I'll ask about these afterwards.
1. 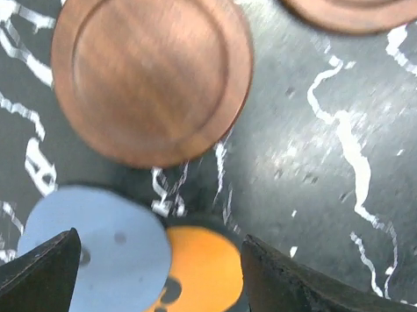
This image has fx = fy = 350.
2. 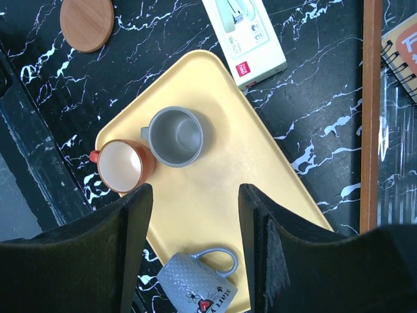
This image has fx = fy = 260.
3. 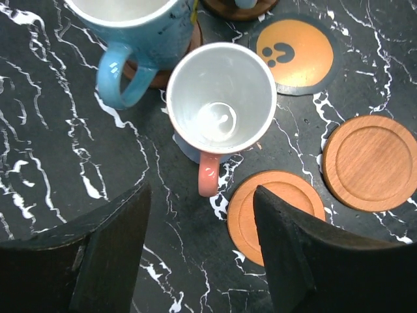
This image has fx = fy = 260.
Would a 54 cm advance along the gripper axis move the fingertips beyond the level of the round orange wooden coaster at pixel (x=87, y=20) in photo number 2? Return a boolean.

True

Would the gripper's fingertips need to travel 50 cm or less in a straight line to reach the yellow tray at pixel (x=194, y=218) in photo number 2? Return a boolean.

True

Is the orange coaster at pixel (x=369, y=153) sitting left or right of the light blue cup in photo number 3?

Right.

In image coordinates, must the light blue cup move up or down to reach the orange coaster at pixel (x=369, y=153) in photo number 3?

Down.

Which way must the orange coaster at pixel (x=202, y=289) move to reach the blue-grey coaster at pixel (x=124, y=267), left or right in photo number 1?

Left.

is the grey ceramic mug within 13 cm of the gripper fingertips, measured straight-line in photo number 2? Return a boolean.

False

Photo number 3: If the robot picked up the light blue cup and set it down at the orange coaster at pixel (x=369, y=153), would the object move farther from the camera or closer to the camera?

Farther.

